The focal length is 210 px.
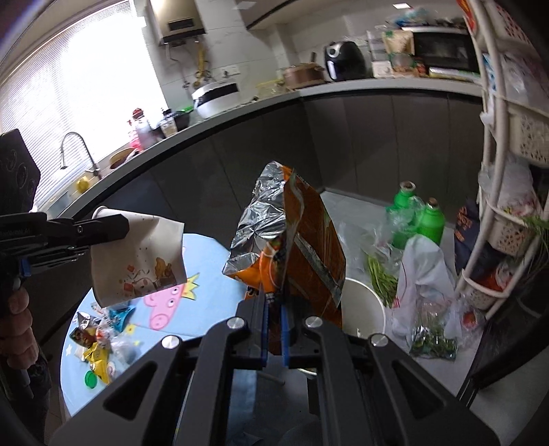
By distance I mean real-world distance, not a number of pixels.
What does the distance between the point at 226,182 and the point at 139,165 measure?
0.482m

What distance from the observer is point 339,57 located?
968mm

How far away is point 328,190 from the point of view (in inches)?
63.21

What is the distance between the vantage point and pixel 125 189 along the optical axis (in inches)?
30.60

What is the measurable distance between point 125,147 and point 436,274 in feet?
6.063

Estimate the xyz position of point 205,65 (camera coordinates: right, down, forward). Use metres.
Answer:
(-0.548, -1.283, 1.213)

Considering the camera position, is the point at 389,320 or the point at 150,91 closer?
the point at 389,320

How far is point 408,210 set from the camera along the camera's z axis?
2.325 ft

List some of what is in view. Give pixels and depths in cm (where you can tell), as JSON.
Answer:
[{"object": "green cap", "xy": [91, 379]}, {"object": "white bucket", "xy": [364, 309], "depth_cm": 38.2}, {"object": "white basket rack", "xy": [504, 206]}, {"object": "dark kitchen counter", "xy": [309, 93], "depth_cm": 114.2}]

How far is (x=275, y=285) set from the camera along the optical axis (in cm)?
9.3

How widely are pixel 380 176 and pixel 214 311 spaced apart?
121.7cm

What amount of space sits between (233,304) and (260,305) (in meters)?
0.229

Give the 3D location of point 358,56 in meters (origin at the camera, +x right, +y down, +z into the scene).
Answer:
(0.549, -1.144, 0.965)

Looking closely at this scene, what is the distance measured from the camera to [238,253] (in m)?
0.112

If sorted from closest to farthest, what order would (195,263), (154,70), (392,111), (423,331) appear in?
(195,263)
(423,331)
(392,111)
(154,70)

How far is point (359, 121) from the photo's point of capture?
1.031m

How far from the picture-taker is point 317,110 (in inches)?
47.19

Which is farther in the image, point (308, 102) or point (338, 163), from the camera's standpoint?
point (338, 163)
